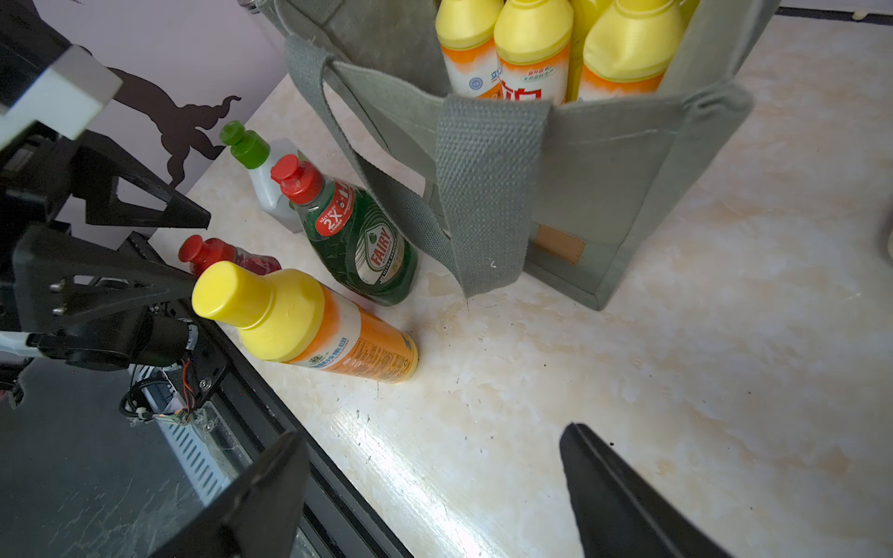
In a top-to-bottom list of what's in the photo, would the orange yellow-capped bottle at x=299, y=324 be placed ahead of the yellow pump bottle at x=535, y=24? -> no
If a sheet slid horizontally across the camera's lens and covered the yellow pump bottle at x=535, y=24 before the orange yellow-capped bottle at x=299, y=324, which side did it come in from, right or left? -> right
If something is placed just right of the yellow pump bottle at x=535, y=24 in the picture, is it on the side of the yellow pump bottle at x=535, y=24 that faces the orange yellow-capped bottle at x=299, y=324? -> no
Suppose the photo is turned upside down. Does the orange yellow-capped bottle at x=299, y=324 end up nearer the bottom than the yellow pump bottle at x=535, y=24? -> no
